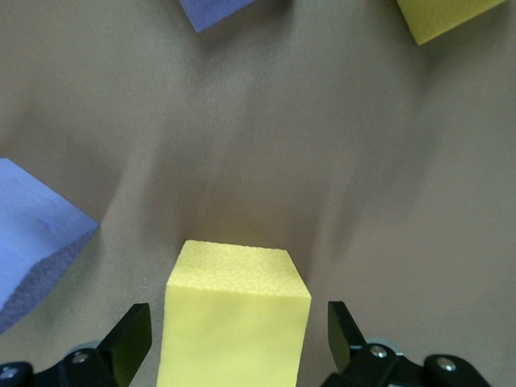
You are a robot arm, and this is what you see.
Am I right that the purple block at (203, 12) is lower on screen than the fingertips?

no

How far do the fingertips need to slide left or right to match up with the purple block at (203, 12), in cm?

left by 1.8 cm

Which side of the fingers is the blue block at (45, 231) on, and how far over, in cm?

left by 8.5 cm

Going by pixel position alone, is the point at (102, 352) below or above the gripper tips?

below

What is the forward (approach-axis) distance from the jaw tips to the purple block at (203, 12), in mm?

12 mm

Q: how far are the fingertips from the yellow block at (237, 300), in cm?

4.1 cm

